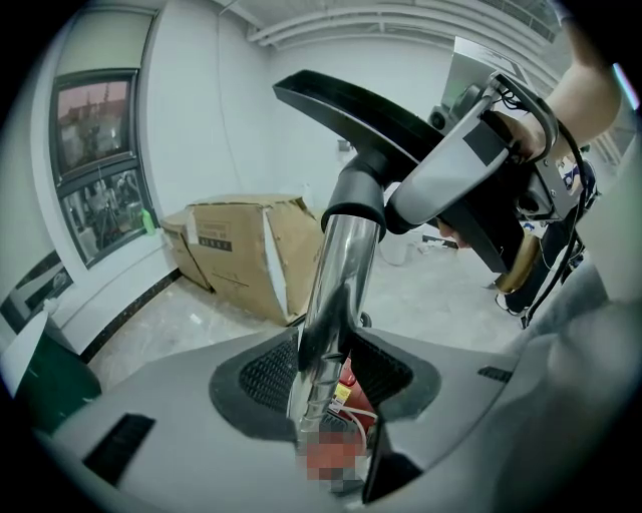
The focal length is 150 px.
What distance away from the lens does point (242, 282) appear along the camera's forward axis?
654 mm

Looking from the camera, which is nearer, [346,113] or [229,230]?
[346,113]

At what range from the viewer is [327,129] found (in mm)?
1511

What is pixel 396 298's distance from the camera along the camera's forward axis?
1024 mm

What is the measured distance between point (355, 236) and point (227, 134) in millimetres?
1903

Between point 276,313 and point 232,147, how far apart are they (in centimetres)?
169.3

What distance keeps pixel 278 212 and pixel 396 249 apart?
1129mm

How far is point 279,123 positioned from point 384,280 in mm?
2219

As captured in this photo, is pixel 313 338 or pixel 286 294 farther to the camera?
pixel 286 294

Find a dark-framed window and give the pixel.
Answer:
(94,150)

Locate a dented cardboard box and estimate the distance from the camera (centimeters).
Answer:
(242,250), 54.4 centimeters

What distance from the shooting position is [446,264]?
1.397 meters

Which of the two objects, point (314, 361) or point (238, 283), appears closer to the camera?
point (314, 361)

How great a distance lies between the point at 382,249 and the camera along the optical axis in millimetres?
1464

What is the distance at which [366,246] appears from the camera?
92 millimetres

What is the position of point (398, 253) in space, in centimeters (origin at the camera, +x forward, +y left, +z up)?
(132.0, -69.7, -0.1)

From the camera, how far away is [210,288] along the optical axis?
2.986ft

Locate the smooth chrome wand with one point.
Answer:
(339, 272)

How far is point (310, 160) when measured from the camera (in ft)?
5.718

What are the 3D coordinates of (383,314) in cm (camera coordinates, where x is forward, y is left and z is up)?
(91.0, -39.1, -39.4)
